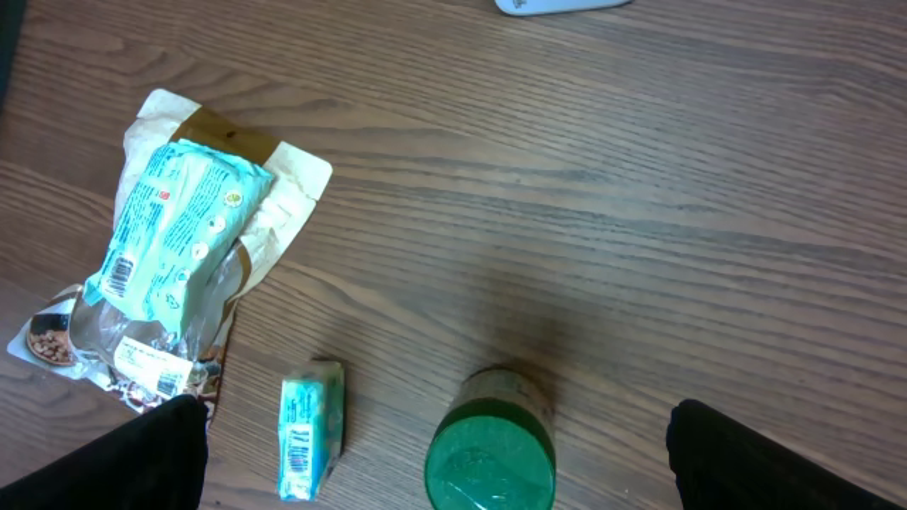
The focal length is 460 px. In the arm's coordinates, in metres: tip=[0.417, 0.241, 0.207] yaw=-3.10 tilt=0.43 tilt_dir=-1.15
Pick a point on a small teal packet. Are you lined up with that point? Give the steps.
Small teal packet: at (309, 425)
Where the gripper would land: (504, 296)
Gap right in the image ≈ -0.114 m
Gap up in the image ≈ -0.077 m
Image right, in the arm's axes = (cos(yaw), sin(yaw)) = (cos(-3.10), sin(-3.10)) = (-0.999, -0.042)
Image up, in the arm's axes = (-sin(yaw), cos(yaw)) = (0.042, -0.999)
Move = gap right · image right + gap up · image up = -0.114 · (-0.999, -0.042) + (-0.077) · (0.042, -0.999) = (0.111, 0.082) m
New position = tip + move = (0.417, 0.241) + (0.111, 0.082) = (0.528, 0.323) m
Distance to move = √(0.111² + 0.082²) = 0.138 m
Lined up (within 0.02 m)? 0.138 ≥ 0.02, so no
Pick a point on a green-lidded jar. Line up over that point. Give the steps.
Green-lidded jar: at (489, 459)
Where the gripper would land: (504, 296)
Gap right in the image ≈ -0.001 m
Gap up in the image ≈ -0.069 m
Image right, in the arm's axes = (cos(yaw), sin(yaw)) = (cos(-3.10), sin(-3.10)) = (-0.999, -0.042)
Image up, in the arm's axes = (-sin(yaw), cos(yaw)) = (0.042, -0.999)
Move = gap right · image right + gap up · image up = -0.001 · (-0.999, -0.042) + (-0.069) · (0.042, -0.999) = (-0.002, 0.069) m
New position = tip + move = (0.417, 0.241) + (-0.002, 0.069) = (0.415, 0.310) m
Distance to move = √((-0.002)² + 0.069²) = 0.069 m
Already lined up (within 0.02 m)? 0.069 ≥ 0.02, so no
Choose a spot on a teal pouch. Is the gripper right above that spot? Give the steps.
Teal pouch: at (200, 190)
Where the gripper would land: (504, 296)
Gap right in the image ≈ -0.193 m
Gap up in the image ≈ 0.067 m
Image right, in the arm's axes = (cos(yaw), sin(yaw)) = (cos(-3.10), sin(-3.10)) = (-0.999, -0.042)
Image up, in the arm's axes = (-sin(yaw), cos(yaw)) = (0.042, -0.999)
Move = gap right · image right + gap up · image up = -0.193 · (-0.999, -0.042) + 0.067 · (0.042, -0.999) = (0.196, -0.059) m
New position = tip + move = (0.417, 0.241) + (0.196, -0.059) = (0.613, 0.182) m
Distance to move = √(0.196² + (-0.059)²) = 0.205 m
Lined up (within 0.02 m)? 0.205 ≥ 0.02, so no
